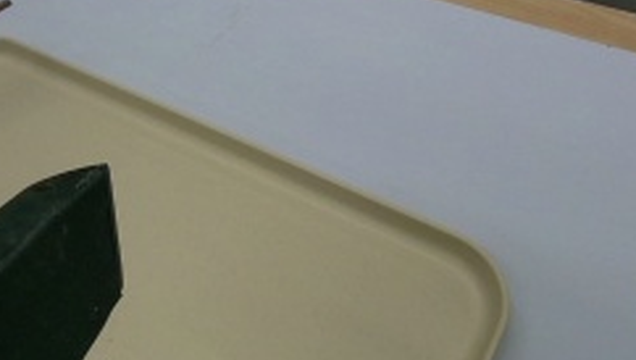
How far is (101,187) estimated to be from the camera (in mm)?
82

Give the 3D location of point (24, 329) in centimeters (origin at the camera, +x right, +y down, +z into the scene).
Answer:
(-3.4, 1.7, 6.8)

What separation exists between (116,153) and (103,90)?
0.053 m

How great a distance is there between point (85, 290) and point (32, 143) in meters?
0.270

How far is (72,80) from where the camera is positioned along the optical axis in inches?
13.85

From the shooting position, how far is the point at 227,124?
0.328 meters

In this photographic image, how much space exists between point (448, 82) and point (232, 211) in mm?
161

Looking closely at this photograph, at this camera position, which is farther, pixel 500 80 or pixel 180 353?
pixel 500 80

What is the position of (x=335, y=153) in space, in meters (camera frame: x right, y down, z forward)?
(0.009, -0.014, 0.308)

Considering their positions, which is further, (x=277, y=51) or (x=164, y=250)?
(x=277, y=51)

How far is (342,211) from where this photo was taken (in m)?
0.276

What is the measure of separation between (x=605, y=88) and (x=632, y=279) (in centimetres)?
14.4

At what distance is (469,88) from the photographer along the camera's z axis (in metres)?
0.347

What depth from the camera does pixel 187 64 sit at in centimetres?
37.1

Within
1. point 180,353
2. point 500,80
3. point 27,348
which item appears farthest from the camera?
point 500,80

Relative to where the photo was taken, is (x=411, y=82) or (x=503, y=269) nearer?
(x=503, y=269)

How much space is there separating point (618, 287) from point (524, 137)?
99 mm

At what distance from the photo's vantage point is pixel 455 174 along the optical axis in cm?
29.6

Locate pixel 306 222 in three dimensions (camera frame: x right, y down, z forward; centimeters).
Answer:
(-0.5, 2.0, 27.3)

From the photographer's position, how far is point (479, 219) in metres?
0.274

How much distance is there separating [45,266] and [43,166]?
10.23 inches

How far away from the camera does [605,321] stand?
235 mm

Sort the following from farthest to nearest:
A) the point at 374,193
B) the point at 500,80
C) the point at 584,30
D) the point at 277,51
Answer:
the point at 584,30 → the point at 277,51 → the point at 500,80 → the point at 374,193
